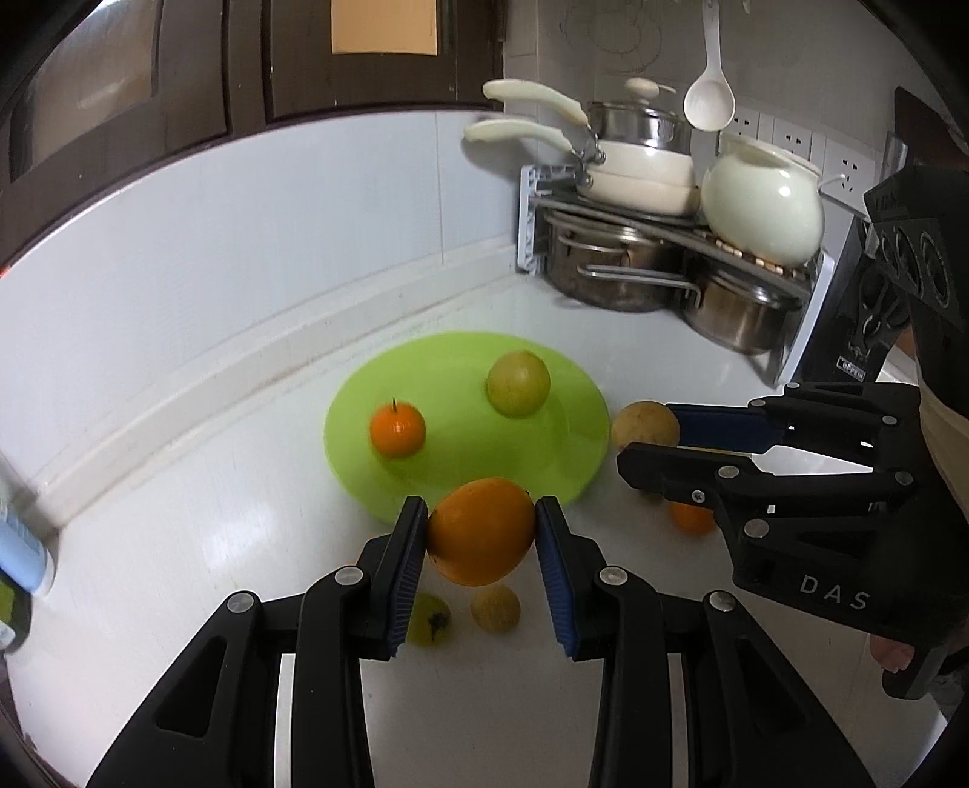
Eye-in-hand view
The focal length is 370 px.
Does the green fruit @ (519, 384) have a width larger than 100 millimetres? No
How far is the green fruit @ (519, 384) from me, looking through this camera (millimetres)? Maybe 273 millimetres.
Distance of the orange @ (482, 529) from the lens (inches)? I'd estimate 4.1 inches.
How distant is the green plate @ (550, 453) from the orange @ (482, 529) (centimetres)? That's roughly 16.8 centimetres.
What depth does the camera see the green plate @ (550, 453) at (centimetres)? Roughly 26.4 centimetres from the viewpoint.
